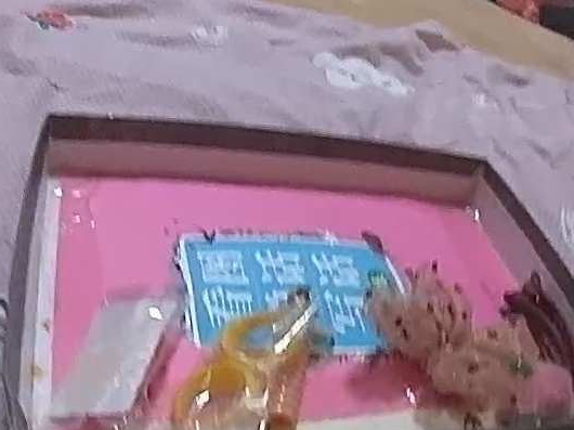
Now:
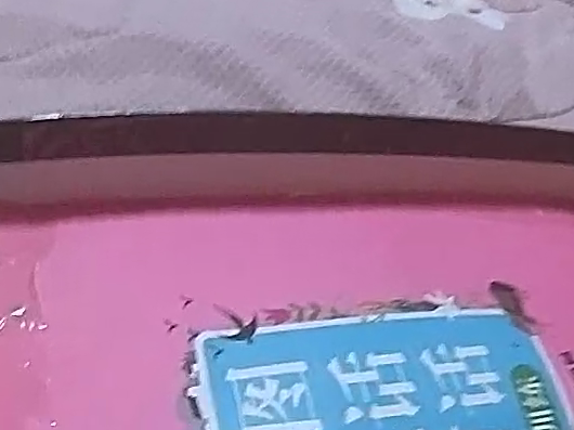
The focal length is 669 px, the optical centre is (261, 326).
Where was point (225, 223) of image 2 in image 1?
[201, 189]
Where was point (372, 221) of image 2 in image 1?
[290, 196]
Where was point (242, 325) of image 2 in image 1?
[206, 234]
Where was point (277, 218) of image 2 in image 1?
[232, 189]
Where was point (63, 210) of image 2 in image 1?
[106, 173]
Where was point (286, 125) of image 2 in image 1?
[240, 133]
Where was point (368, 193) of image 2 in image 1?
[290, 180]
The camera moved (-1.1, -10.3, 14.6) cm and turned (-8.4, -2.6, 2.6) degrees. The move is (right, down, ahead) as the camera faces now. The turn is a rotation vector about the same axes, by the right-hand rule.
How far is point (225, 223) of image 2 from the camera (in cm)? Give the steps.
Same point in image 1: (201, 189)
Lens distortion: small
Without the rotation = (201, 189) rotated by (8.4, 2.6, -2.6) degrees = (221, 86)
Disparity in y = 86 − 223 = -137 px
Pixels from centre = 86 − 326 = -240 px
Depth = (focal length × move down − pixels from centre × move ahead) / disparity = (669 × (-10.3) − (-240) × 14.6) / (-137) = (-6890.7 − (-3504)) / (-137) = -3386.7 / (-137) = 24.7 cm
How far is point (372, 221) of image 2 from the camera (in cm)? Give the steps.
Same point in image 1: (290, 196)
Lens distortion: small
Without the rotation = (290, 196) rotated by (8.4, 2.6, -2.6) degrees = (314, 88)
Disparity in y = 88 − 221 = -133 px
Pixels from centre = 88 − 326 = -238 px
Depth = (focal length × move down − pixels from centre × move ahead) / disparity = (669 × (-10.3) − (-238) × 14.6) / (-133) = (-6890.7 − (-3474.8)) / (-133) = -3415.9 / (-133) = 25.7 cm
